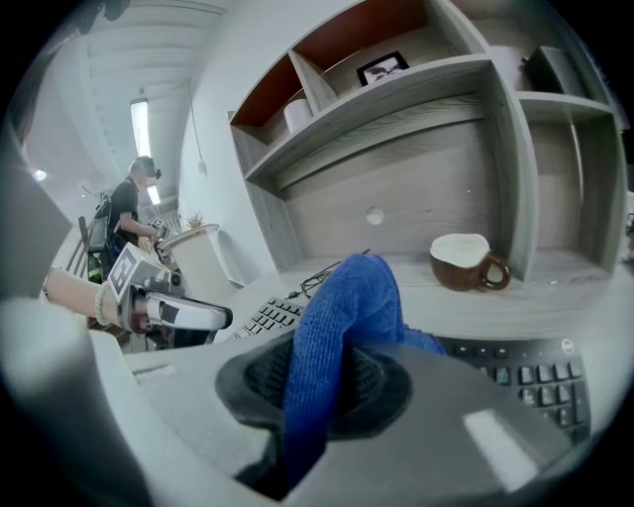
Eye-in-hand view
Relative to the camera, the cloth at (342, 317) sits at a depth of 8.3 centimetres.
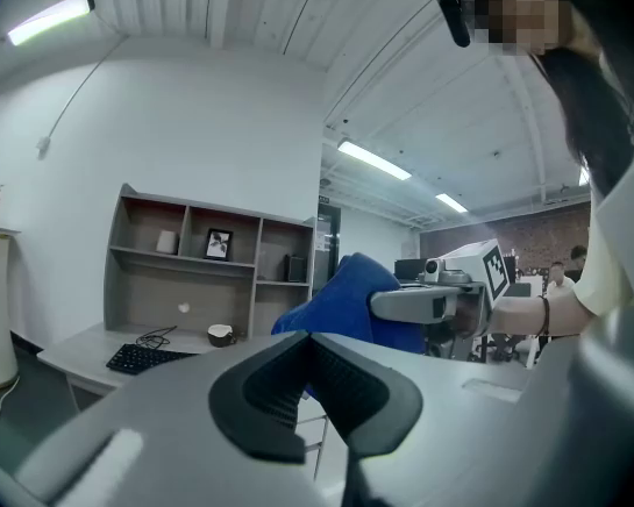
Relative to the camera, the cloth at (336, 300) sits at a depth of 16.5 centimetres.
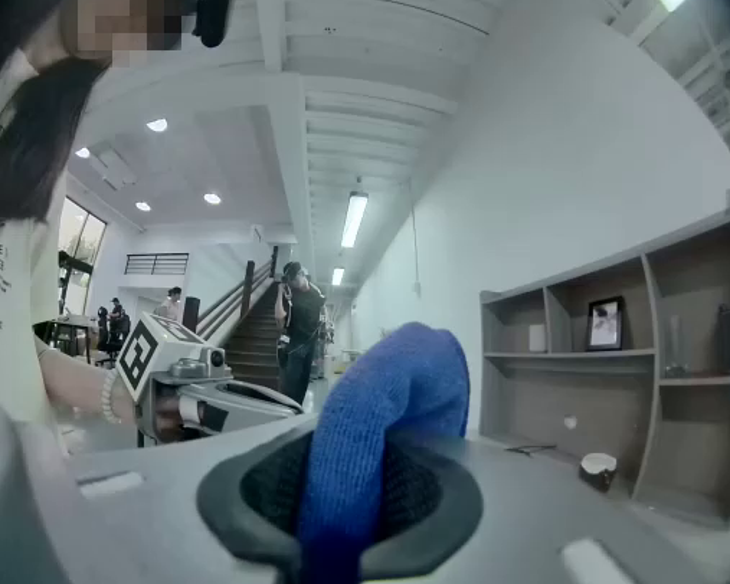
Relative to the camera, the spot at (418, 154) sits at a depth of 201.3 centimetres.
